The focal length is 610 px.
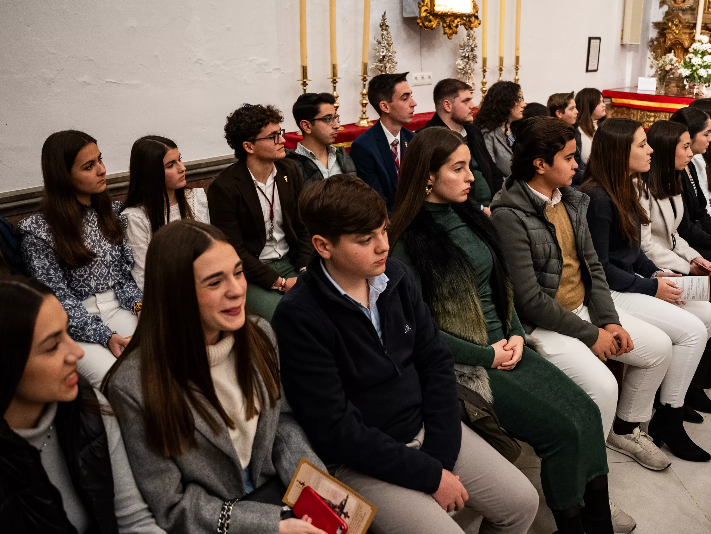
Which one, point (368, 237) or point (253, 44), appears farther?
point (253, 44)

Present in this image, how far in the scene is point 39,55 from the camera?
10.9ft

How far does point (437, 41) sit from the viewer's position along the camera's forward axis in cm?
570

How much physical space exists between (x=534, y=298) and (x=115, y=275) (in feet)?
5.79

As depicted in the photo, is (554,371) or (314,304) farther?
(554,371)

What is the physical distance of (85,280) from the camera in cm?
259

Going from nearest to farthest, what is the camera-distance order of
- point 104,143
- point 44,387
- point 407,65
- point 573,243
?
point 44,387, point 573,243, point 104,143, point 407,65

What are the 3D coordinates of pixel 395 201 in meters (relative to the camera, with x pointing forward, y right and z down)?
(2.29, 0.15, -0.24)

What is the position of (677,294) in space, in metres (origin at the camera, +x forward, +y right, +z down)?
(2.81, 1.52, 0.13)

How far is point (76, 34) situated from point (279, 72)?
1.46 meters

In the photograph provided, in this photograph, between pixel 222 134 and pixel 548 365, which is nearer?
pixel 548 365

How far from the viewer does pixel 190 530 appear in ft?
4.72

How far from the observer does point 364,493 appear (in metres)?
1.68

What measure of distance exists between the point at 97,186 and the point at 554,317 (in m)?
1.95

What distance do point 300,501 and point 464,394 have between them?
2.53 feet

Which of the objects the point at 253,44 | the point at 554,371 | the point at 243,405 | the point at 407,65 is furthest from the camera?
the point at 407,65

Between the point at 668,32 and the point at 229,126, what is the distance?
7.33 metres

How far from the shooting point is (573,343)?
7.89 ft

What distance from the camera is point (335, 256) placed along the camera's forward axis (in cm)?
175

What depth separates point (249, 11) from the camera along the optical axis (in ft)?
14.0

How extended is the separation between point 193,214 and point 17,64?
4.08 feet

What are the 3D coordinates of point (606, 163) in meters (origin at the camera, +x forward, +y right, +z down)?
(2.93, 1.22, -0.50)

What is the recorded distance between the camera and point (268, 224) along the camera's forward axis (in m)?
3.10
